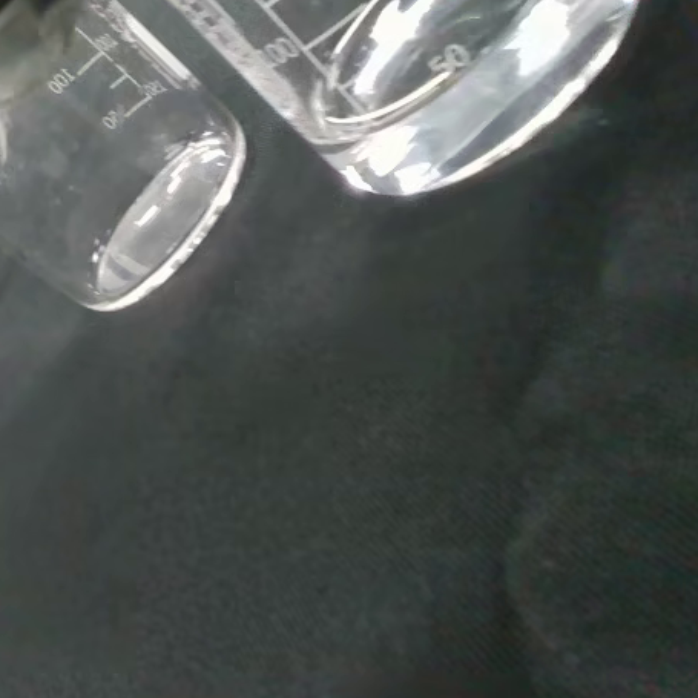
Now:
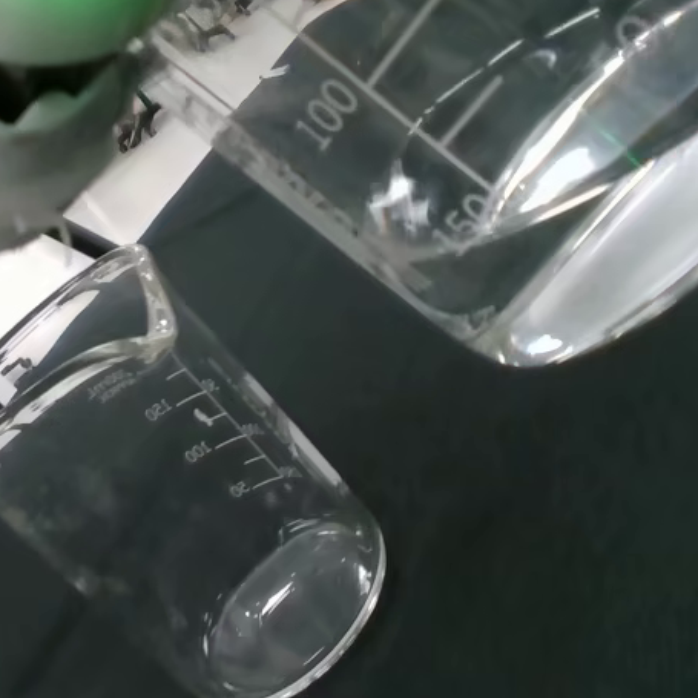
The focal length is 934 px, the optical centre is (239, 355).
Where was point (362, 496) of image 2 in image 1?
[234, 108]
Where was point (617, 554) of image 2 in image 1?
hidden
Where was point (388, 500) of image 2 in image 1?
[255, 103]
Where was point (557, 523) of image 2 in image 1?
hidden
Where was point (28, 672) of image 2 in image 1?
out of view
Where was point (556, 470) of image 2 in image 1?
hidden
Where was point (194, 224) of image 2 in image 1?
out of view
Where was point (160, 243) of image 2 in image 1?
out of view
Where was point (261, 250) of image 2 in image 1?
out of view
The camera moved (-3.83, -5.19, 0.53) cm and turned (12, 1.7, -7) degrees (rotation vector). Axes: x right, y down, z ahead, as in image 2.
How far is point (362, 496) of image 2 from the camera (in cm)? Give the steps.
Same point in image 1: (234, 108)
Lens distortion: small
Corrected for the turn = (234, 108) rotated by (-12, -1.7, 7) degrees = (224, 308)
Shift in y = 308 - 496 = -188 px
Pixels from centre = 308 - 355 = -47 px
Depth = (focal length * move down - pixels from centre * move ahead) / shift = (934 * (-5.19) - (-47) * 0.53) / (-188) = (-4847.46 - (-24.91)) / (-188) = -4822.55 / (-188) = 25.7 cm
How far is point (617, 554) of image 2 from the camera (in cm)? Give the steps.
Same point in image 1: hidden, so can't triangulate
Depth by eye ~ 19.0 cm
